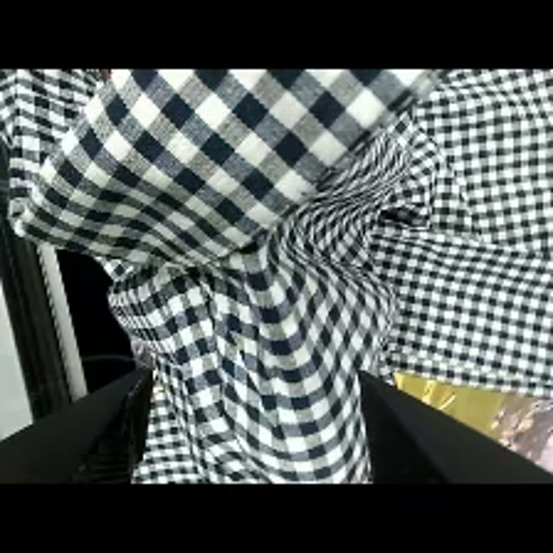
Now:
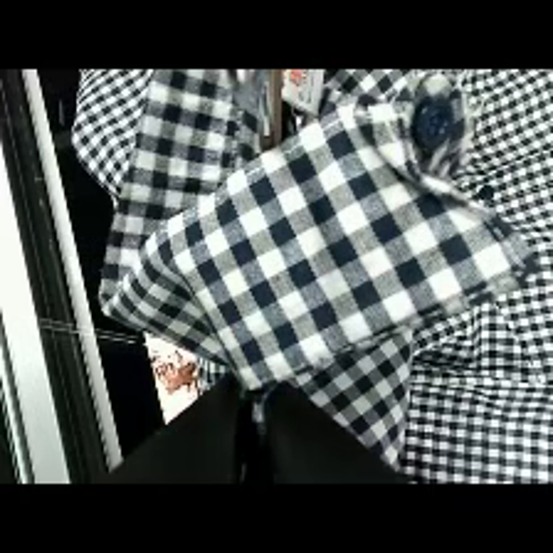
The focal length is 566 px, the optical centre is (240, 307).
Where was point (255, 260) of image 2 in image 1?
moved
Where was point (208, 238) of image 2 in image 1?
moved
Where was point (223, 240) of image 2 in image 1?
moved
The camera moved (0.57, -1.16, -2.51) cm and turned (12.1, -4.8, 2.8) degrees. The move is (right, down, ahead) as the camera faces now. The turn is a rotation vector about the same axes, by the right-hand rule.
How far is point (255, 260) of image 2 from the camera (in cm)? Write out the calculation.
Same point in image 1: it moved, so can't triangulate
Depth ≈ 8.8 cm
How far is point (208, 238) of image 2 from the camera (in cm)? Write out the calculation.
Same point in image 1: it moved, so can't triangulate
Depth ≈ 9.0 cm
